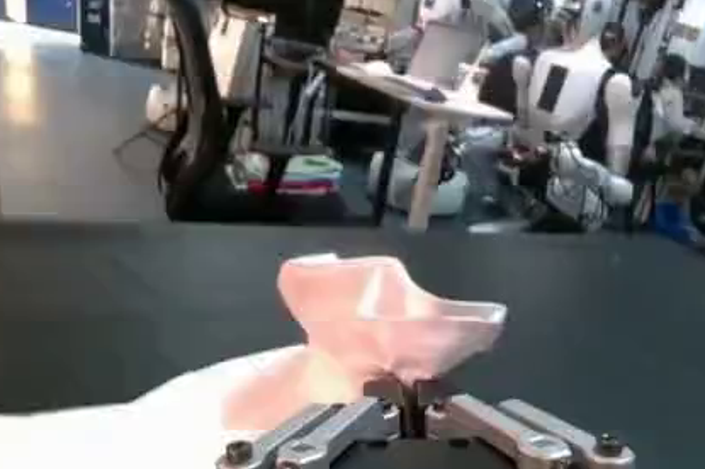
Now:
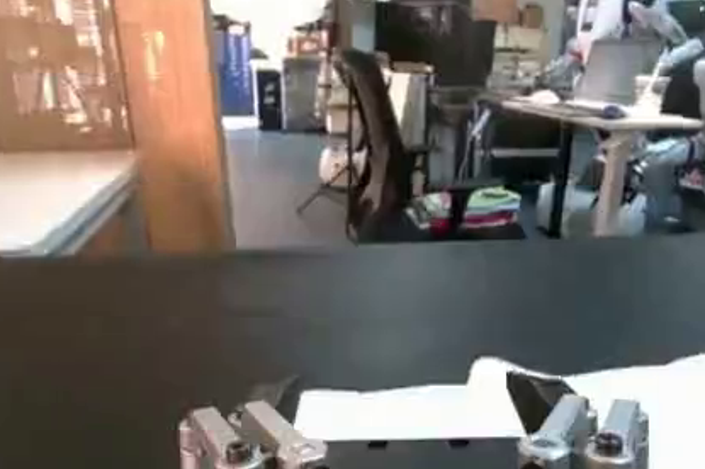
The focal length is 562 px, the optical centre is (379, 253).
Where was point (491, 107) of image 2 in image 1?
[325, 70]
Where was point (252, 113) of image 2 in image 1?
[73, 29]
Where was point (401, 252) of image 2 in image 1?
[160, 233]
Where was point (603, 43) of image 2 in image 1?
[438, 24]
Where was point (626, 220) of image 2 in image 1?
[444, 197]
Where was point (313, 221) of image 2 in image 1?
[131, 165]
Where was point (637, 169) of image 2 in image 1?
[456, 150]
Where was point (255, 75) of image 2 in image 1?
out of view
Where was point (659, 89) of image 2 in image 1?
[478, 79]
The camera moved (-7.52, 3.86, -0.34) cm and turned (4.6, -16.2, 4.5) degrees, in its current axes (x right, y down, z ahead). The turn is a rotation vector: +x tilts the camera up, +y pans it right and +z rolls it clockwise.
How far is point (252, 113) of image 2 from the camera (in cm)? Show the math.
Same point in image 1: (73, 29)
Lens distortion: small
Corrected for the turn = (73, 29) rotated by (-4.6, 16.2, -4.5) degrees = (248, 115)
Parallax in x = 248 − 252 = -4 px, too small to triangulate
Depth ≈ 635.5 cm
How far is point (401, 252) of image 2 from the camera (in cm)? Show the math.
Same point in image 1: (160, 233)
Lens distortion: small
Corrected for the turn = (160, 233) rotated by (-4.6, 16.2, -4.5) degrees = (330, 288)
Parallax in x = 330 − 401 = -71 px
Pixels from centre = 330 − 379 = -49 px
Depth = (focal length × move right − pixels from centre × move ahead) / parallax = (562 × (-7.52) − (-49) × (-0.34)) / (-71) = (-4226.24 − 16.66) / (-71) = -4242.9 / (-71) = 59.8 cm
